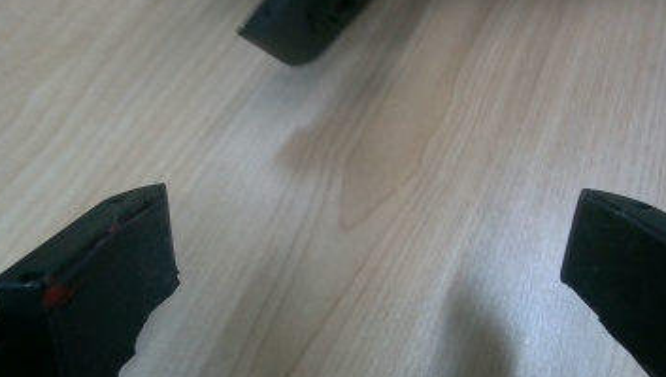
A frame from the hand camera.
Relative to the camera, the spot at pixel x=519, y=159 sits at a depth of 0.140 m.
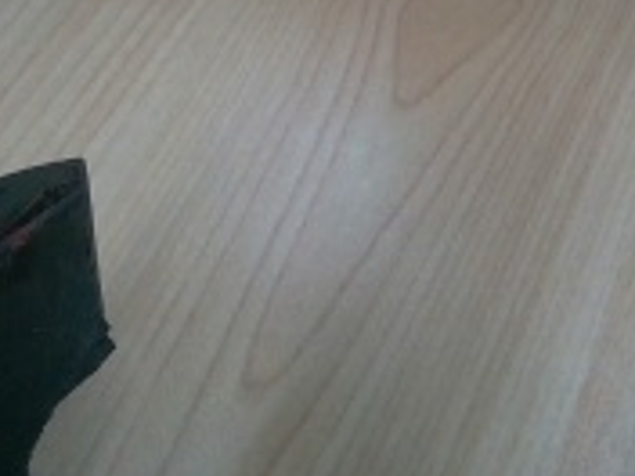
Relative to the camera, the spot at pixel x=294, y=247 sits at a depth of 0.139 m.
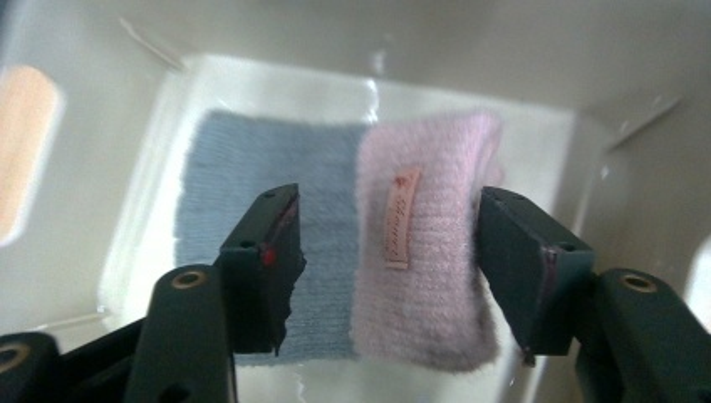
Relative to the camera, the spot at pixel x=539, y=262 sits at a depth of 0.073 m.
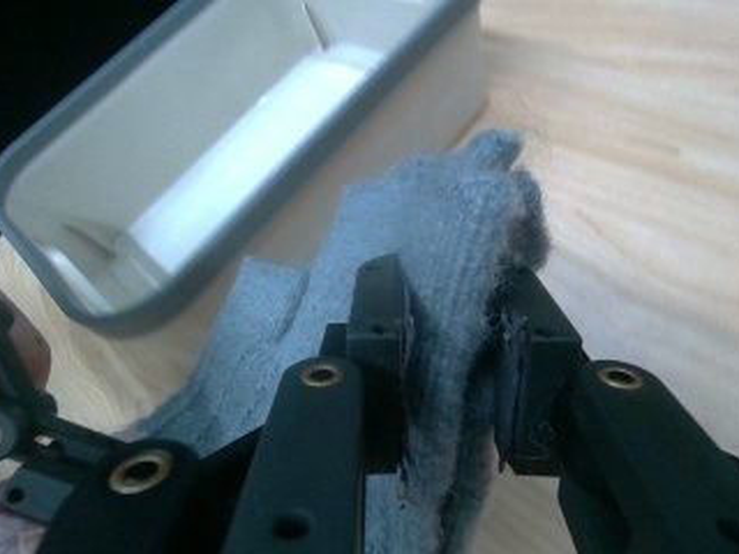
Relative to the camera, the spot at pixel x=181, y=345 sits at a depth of 0.230 m.
